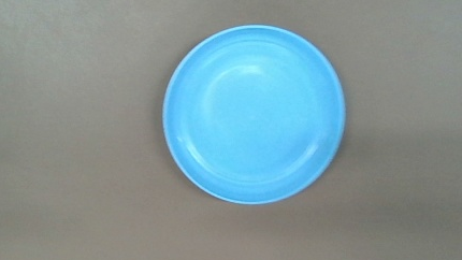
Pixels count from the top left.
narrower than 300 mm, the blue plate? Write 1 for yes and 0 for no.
1
